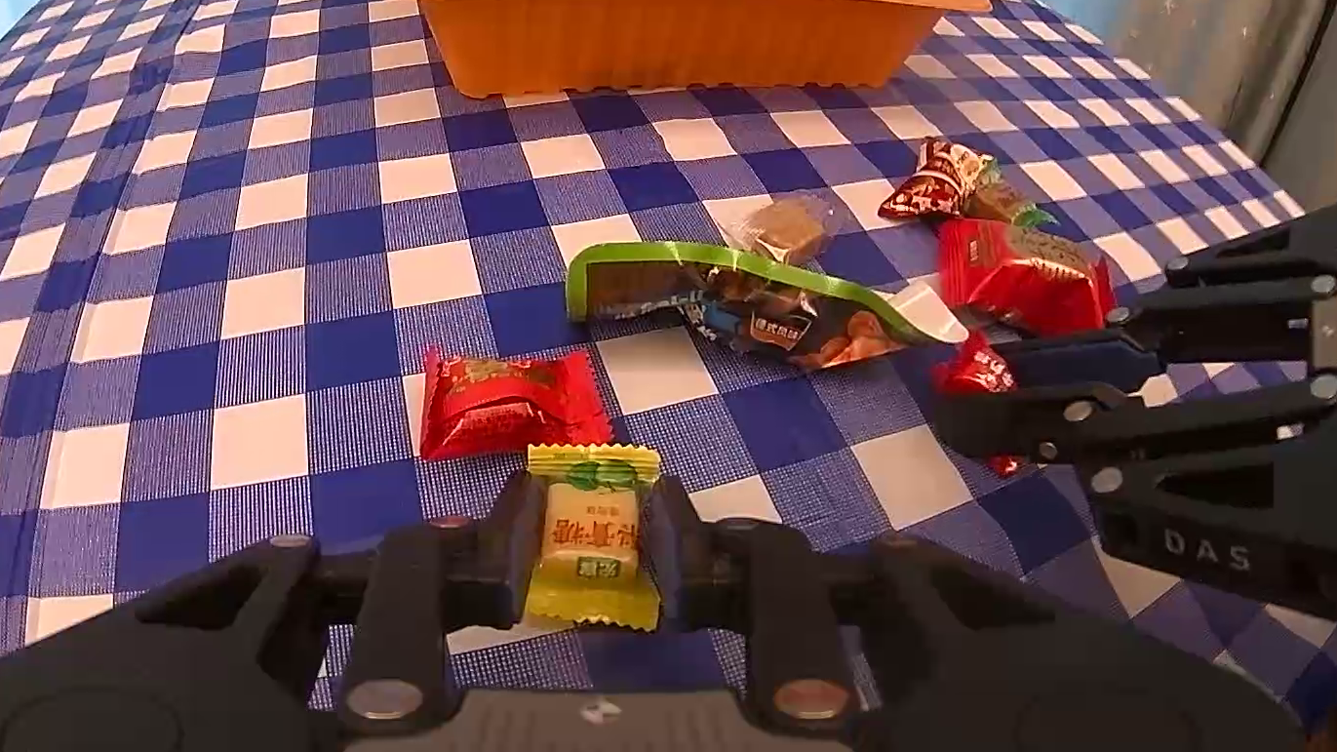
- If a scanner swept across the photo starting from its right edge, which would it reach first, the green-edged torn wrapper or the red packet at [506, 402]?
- The green-edged torn wrapper
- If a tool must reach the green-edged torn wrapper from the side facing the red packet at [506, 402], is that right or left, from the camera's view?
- Left
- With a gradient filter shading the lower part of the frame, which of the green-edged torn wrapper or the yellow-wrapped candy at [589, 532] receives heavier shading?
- The yellow-wrapped candy
